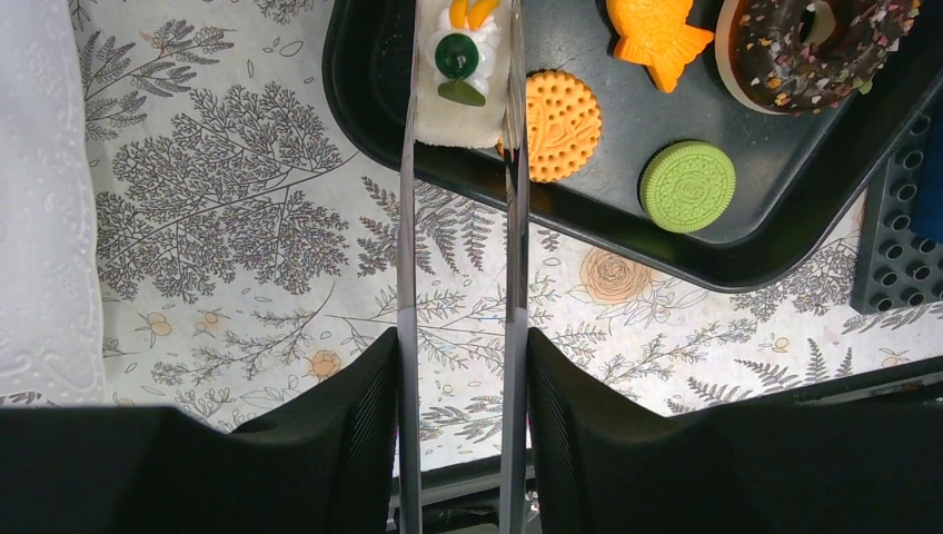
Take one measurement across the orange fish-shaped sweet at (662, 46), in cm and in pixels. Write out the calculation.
True span ~ 3.8 cm
Edge pixels: (616, 46), (705, 46)
Span in the image = 705 - 616 = 89 px
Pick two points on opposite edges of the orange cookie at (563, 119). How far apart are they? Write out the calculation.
True span ~ 4.5 cm
Edge pixels: (563, 72), (563, 178)
Span in the image = 178 - 72 = 106 px
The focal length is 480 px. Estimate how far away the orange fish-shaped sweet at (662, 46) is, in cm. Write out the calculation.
Distance from the camera = focal length * true span / span in the image = 480 * 3.8 / 89 = 20.5 cm
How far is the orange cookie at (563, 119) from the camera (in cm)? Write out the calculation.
Distance from the camera = focal length * true span / span in the image = 480 * 4.5 / 106 = 20.4 cm
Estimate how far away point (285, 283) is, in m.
0.255
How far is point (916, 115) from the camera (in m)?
0.200
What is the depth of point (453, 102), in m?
0.166
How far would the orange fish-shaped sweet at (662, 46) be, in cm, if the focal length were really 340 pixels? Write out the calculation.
Distance from the camera = focal length * true span / span in the image = 340 * 3.8 / 89 = 14.5 cm
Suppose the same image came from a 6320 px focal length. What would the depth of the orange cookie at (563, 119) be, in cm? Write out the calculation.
Distance from the camera = focal length * true span / span in the image = 6320 * 4.5 / 106 = 268.3 cm
